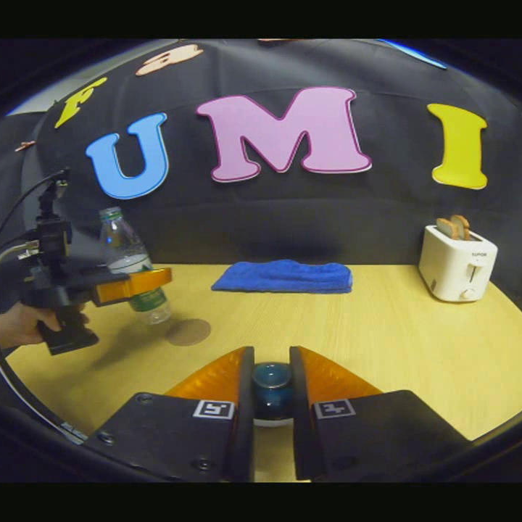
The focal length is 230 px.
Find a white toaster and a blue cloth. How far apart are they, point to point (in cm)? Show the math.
White toaster: pixel (457, 259), depth ≈ 37.8 cm
Blue cloth: pixel (277, 276), depth ≈ 64.3 cm
Gap in the image plane ≈ 38.3 cm
Depth gap = 64.3 - 37.8 = 26.5 cm
Total distance = sqrt(gap in the image plane^2 + depth gap^2) = sqrt(38.3^2 + 26.5^2) = 46.6 cm
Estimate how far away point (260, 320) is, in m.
0.497
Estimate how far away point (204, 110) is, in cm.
45.0
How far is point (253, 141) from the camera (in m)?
0.493
